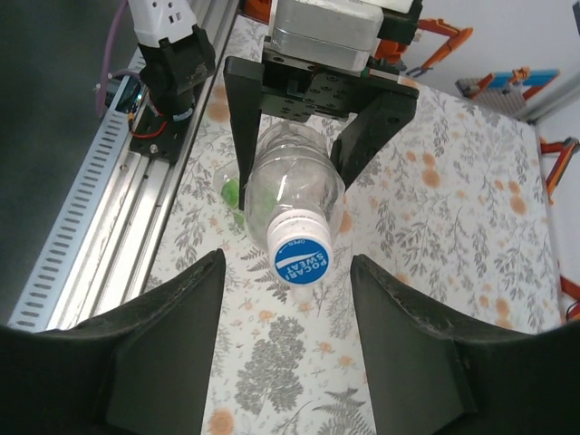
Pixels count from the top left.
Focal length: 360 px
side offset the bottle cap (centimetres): 0.5 right
